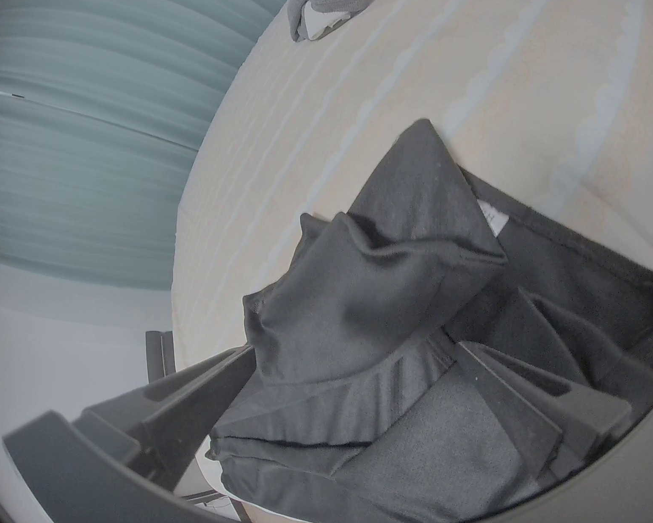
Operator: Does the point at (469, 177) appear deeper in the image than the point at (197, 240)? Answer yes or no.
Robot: No.
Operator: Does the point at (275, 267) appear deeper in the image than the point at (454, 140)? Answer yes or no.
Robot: Yes.
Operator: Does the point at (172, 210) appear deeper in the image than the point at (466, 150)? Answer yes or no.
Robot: Yes.
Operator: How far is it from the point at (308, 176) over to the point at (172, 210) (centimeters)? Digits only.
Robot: 186.8
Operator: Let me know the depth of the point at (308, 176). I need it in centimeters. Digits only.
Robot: 21.2
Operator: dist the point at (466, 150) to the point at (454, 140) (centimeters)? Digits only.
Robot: 1.1
